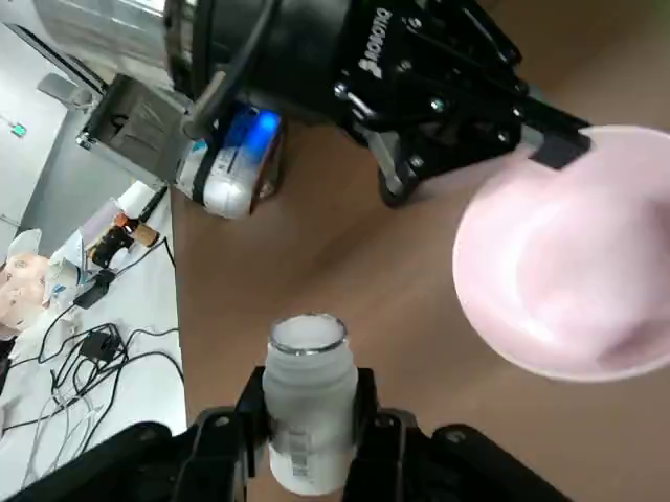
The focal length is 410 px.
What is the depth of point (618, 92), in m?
0.477
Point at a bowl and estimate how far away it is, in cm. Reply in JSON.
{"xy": [570, 276], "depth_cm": 28.5}
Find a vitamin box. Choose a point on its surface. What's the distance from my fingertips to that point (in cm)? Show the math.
Where the fingertips would meet: pixel (315, 388), depth ~ 15.6 cm
Vitamin box: pixel (308, 413), depth ~ 12.4 cm
Ahead = object depth - fingertip depth = 12.4 - 15.6 = -3.2 cm
Right of the fingertips ~ -0.1 cm
Down from the fingertips ~ -0.2 cm
Distance = sqrt(ahead**2 + right**2 + down**2) = sqrt((-3.2)**2 + (-0.1)**2 + (-0.2)**2) = 3.2 cm
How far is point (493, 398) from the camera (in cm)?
38.3
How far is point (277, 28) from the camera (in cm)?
17.2
